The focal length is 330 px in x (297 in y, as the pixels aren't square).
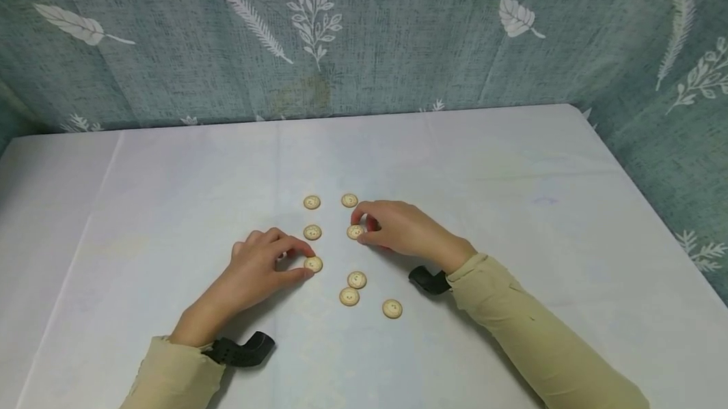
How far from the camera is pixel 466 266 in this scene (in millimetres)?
348

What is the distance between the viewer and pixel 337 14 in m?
0.470

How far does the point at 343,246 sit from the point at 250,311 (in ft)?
0.488

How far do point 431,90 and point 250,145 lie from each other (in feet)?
1.083

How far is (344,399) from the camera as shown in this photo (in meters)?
0.354

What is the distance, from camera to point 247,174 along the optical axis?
19.84 inches

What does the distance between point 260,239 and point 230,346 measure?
0.458 ft

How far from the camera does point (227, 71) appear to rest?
50.8 cm

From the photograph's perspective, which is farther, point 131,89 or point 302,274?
point 131,89

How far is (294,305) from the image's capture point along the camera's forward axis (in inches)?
15.92

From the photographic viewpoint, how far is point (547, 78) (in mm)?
601

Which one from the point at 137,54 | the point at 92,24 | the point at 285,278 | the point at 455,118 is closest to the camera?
the point at 285,278

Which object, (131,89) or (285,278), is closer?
(285,278)

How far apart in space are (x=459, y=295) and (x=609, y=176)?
37.6 centimetres

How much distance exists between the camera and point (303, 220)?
0.467m

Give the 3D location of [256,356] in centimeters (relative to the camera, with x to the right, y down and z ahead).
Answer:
(-11.5, 18.1, 34.9)

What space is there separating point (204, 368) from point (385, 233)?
243mm

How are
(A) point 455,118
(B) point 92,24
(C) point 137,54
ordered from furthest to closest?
(A) point 455,118
(C) point 137,54
(B) point 92,24

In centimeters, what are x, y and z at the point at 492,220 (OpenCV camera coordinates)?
(18.8, 2.6, 49.8)

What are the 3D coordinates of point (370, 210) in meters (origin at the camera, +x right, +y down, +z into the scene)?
(0.008, 0.008, 0.429)

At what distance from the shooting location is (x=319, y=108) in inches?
22.89

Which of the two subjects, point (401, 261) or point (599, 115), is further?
point (599, 115)

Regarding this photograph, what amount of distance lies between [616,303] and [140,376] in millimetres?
544
